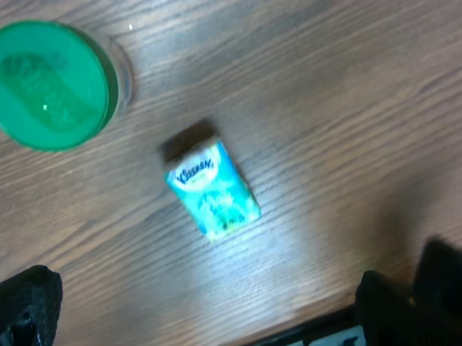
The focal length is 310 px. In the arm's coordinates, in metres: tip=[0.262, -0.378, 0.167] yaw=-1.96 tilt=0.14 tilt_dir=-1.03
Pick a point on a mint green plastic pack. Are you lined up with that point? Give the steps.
Mint green plastic pack: at (206, 182)
Where the gripper would land: (187, 146)
Gap right in the image ≈ 0.014 m
Gap up in the image ≈ -0.023 m
Image right, in the arm's axes = (cos(yaw), sin(yaw)) = (cos(-1.96), sin(-1.96)) = (-0.379, -0.925)
Image up, in the arm's axes = (-sin(yaw), cos(yaw)) = (0.925, -0.379)
Move = gap right × image right + gap up × image up = 0.014 × (-0.379, -0.925) + (-0.023) × (0.925, -0.379) = (-0.027, -0.004) m
New position = tip + move = (0.262, -0.378) + (-0.027, -0.004) = (0.235, -0.382) m
Length of the move = √((-0.027)² + (-0.004)²) = 0.027 m
Lined up (within 0.02 m)? 0.027 ≥ 0.02, so no
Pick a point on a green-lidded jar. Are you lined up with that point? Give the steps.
Green-lidded jar: at (54, 81)
Where the gripper would land: (187, 146)
Gap right in the image ≈ -0.069 m
Gap up in the image ≈ 0.054 m
Image right, in the arm's axes = (cos(yaw), sin(yaw)) = (cos(-1.96), sin(-1.96)) = (-0.379, -0.925)
Image up, in the arm's axes = (-sin(yaw), cos(yaw)) = (0.925, -0.379)
Move = gap right × image right + gap up × image up = -0.069 × (-0.379, -0.925) + 0.054 × (0.925, -0.379) = (0.076, 0.043) m
New position = tip + move = (0.262, -0.378) + (0.076, 0.043) = (0.338, -0.335) m
Length of the move = √(0.076² + 0.043²) = 0.087 m
Lined up (within 0.02 m)? 0.087 ≥ 0.02, so no
